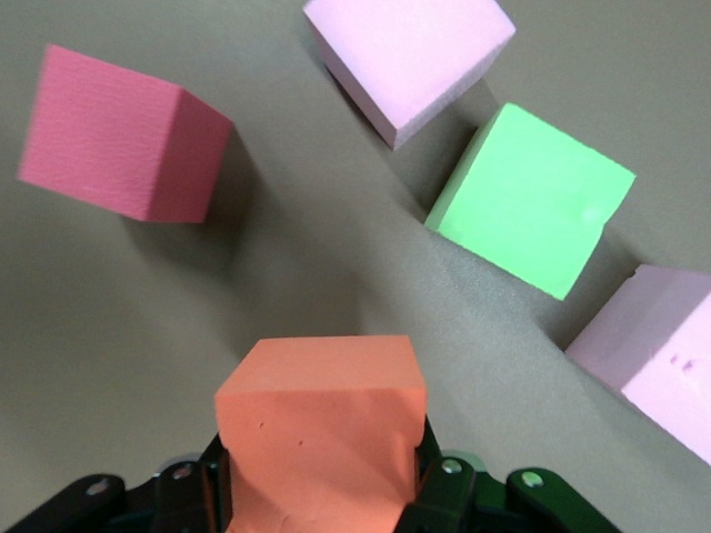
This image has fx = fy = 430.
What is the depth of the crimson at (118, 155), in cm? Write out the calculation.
Real size ≈ 5.9 cm
Edge pixels: (102, 207), (145, 74)
Size in the image = sqrt((145 - 102)^2 + (207 - 74)^2) = 140 px
Distance from the camera = focal length * real size / size in the image = 430 * 5.9 / 140 = 18.1 cm
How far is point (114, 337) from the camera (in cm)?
25.3
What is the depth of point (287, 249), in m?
0.240
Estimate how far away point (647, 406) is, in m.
0.178
